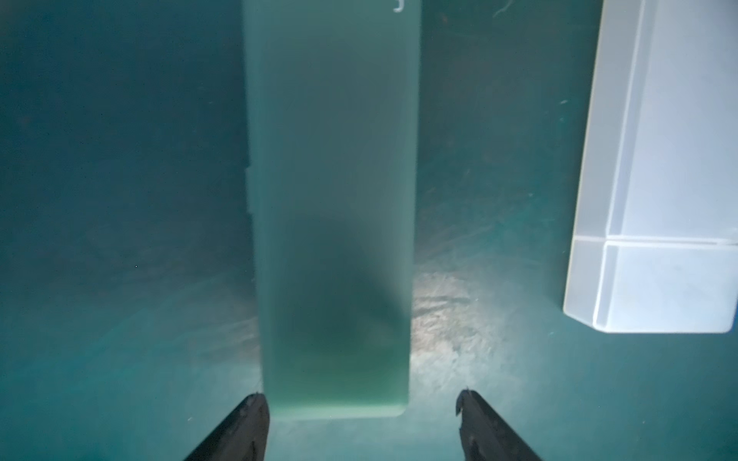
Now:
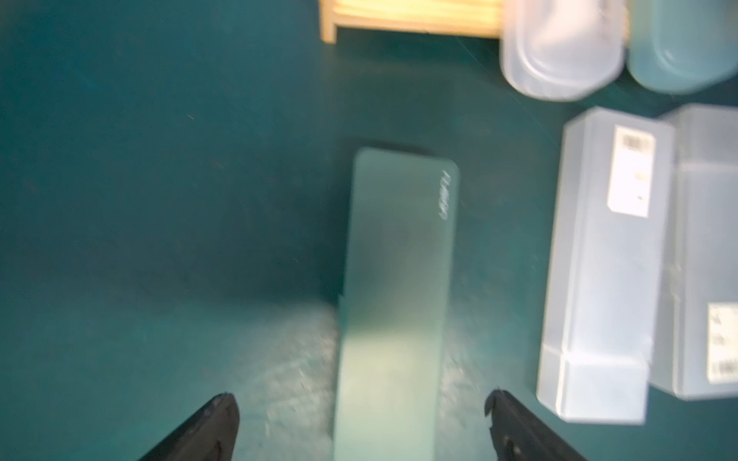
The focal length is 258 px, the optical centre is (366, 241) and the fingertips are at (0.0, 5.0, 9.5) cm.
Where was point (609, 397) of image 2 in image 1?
[676, 301]
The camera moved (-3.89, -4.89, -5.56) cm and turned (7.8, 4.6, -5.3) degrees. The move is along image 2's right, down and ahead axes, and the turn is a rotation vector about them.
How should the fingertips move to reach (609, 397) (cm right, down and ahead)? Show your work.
In image 1: (676, 301)
Lens distortion: small, but non-square pixels can throw off triangulation
Depth by eye ≈ 19.2 cm
Right of the camera ≈ 18.2 cm
Down from the camera ≈ 10.9 cm
From the fingertips = (right, down, depth) - fingertips = (18.2, 10.9, 19.2) - (0.0, 5.0, 9.5) = (18.2, 5.9, 9.7) cm
Between the fingers? no
